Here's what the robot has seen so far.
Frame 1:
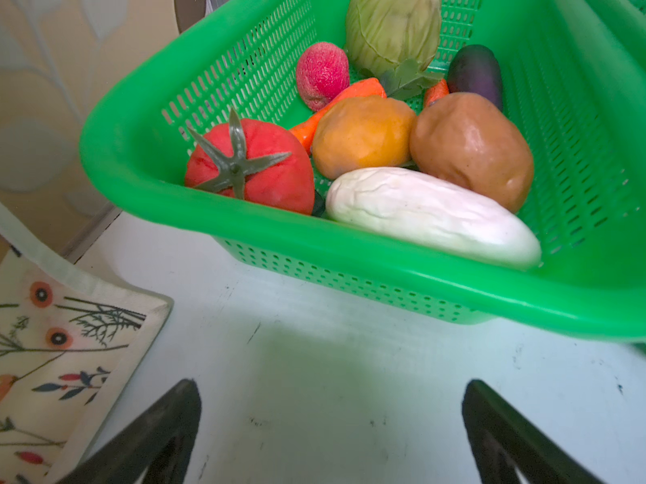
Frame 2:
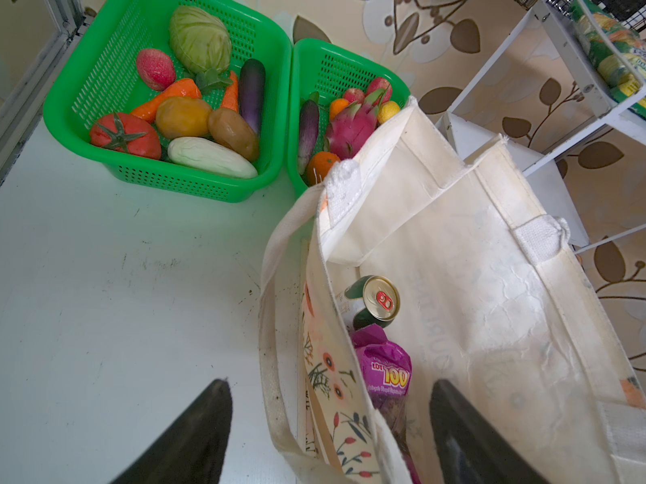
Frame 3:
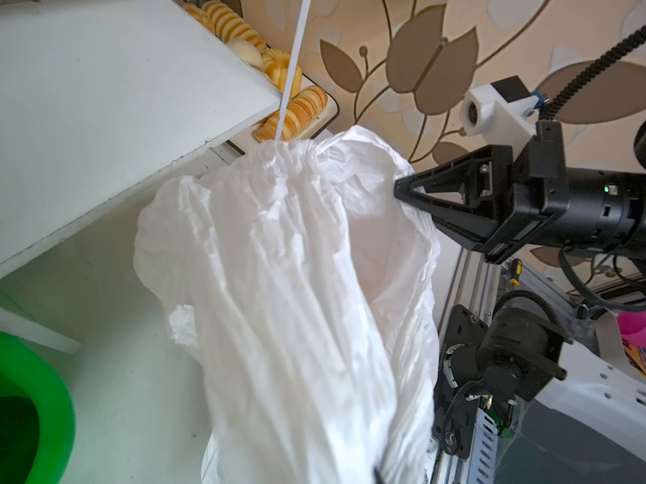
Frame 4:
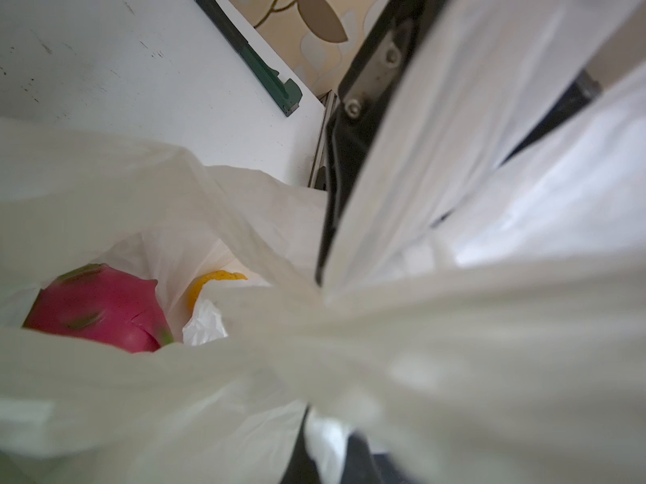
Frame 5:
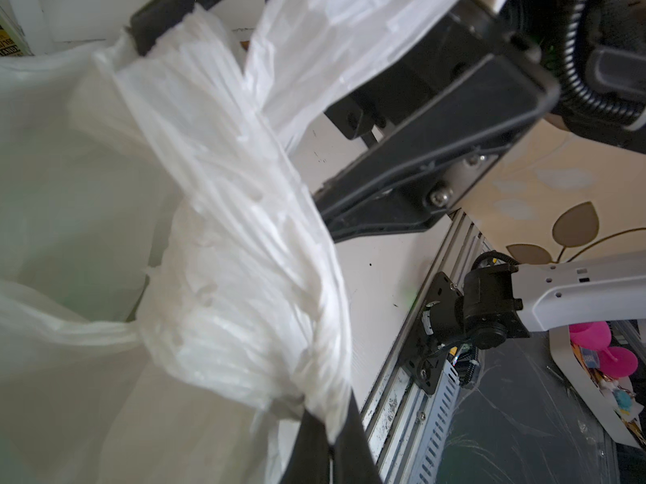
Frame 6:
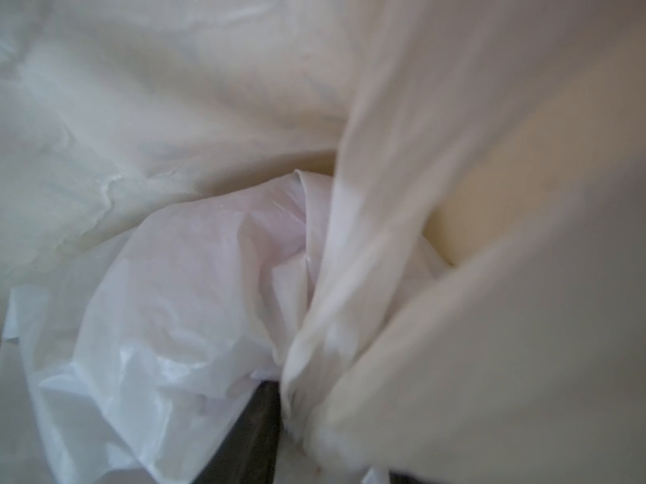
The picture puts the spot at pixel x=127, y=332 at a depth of 0.085 m.
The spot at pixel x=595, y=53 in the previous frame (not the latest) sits 0.088 m from the camera.
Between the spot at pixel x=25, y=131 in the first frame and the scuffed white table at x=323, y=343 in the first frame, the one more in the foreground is the scuffed white table at x=323, y=343 in the first frame.
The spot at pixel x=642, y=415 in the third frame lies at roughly 0.234 m from the camera.
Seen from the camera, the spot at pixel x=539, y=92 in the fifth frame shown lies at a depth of 0.071 m.
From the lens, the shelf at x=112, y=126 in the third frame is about 0.221 m away.
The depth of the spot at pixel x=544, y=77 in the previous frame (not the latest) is 0.074 m.
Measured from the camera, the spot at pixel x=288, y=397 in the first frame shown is 0.149 m away.
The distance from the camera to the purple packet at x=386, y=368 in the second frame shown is 0.285 m.
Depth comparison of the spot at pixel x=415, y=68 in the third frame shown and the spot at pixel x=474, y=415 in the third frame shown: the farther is the spot at pixel x=415, y=68 in the third frame shown.
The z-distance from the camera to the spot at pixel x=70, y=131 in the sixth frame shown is 0.090 m.
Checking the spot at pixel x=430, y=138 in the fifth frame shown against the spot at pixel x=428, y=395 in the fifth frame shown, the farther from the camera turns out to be the spot at pixel x=428, y=395 in the fifth frame shown.
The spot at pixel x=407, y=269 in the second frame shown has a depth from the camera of 0.381 m.
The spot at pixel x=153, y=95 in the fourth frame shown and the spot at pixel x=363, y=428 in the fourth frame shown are 0.402 m apart.
